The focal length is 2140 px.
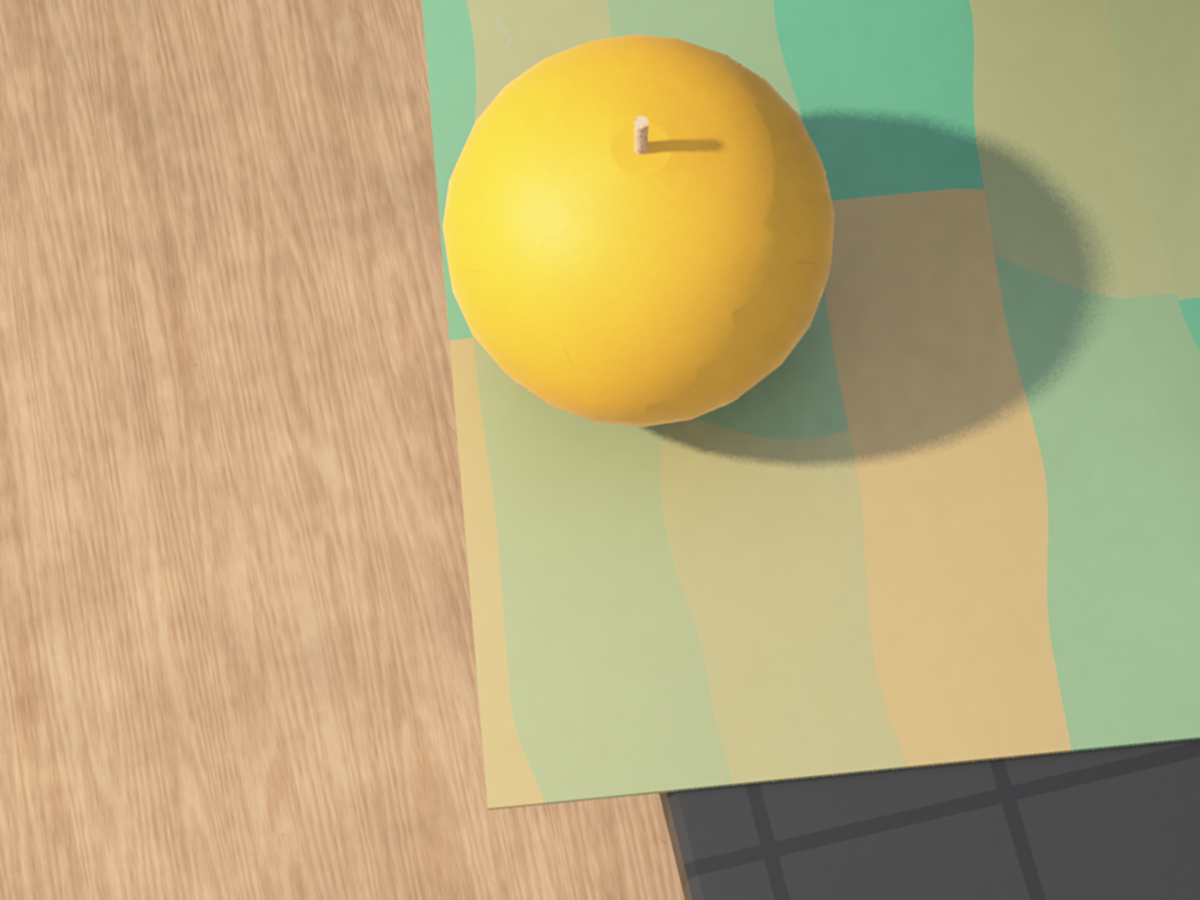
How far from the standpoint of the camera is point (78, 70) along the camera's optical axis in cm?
149.9

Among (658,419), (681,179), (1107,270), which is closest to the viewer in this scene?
(681,179)

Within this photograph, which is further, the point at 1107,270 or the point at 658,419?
the point at 1107,270

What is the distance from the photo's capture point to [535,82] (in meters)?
0.406

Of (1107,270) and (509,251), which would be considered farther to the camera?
(1107,270)

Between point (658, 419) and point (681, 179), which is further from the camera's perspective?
point (658, 419)

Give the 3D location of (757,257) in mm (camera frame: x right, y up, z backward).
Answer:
(29, 36, -395)

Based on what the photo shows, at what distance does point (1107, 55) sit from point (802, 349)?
0.100m

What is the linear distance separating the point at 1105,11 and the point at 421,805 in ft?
3.053

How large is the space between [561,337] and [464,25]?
115 mm

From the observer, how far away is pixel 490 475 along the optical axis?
1.462 ft

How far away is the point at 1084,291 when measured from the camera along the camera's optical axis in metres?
0.459

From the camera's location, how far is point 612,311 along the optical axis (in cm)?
39.2

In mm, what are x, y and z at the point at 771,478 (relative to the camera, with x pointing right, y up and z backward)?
(36, -6, -445)

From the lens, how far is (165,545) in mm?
1383

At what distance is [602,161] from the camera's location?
391 millimetres

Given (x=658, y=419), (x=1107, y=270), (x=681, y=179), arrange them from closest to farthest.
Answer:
(x=681, y=179), (x=658, y=419), (x=1107, y=270)

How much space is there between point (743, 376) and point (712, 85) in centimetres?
5.5

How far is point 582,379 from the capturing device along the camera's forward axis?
1.325 ft

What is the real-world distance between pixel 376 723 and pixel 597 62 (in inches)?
38.63

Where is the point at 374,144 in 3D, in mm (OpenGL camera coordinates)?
(-156, 212, -1478)

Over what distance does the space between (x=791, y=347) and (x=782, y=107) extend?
0.153 ft

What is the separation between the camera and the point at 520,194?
0.395 meters
